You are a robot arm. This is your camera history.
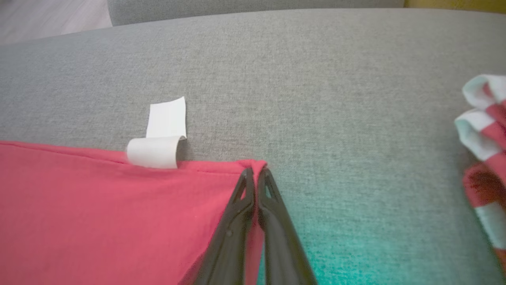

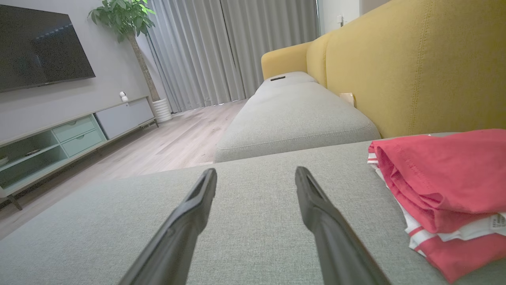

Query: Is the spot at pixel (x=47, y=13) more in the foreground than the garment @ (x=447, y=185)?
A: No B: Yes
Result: A
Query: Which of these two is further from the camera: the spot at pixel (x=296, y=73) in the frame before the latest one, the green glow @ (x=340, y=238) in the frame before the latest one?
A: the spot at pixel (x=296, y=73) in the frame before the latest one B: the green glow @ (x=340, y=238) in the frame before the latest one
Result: A
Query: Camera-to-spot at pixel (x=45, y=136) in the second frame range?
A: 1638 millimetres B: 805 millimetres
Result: A
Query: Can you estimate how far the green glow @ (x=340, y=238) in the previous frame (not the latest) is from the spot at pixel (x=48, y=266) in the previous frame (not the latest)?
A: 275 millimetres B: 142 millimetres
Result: B
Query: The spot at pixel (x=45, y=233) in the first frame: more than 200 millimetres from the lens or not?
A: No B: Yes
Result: A
